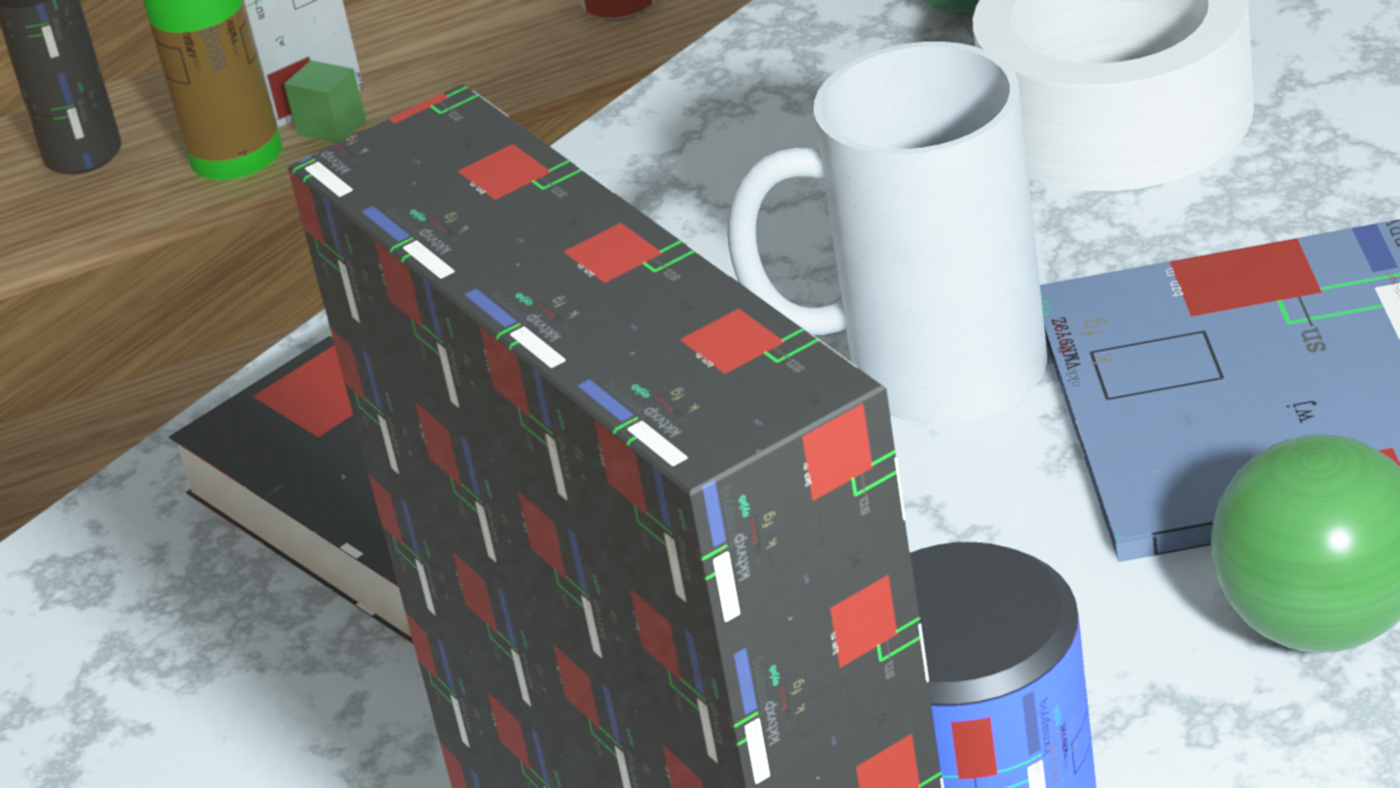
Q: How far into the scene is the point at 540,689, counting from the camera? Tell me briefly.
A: That's 88.6 cm.
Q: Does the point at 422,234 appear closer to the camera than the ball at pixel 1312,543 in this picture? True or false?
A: true
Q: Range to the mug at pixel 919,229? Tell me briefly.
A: Its depth is about 112.0 cm.
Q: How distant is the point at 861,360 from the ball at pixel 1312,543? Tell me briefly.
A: The distance is about 22.0 cm.
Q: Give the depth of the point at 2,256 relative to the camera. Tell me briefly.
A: Roughly 210.1 cm.
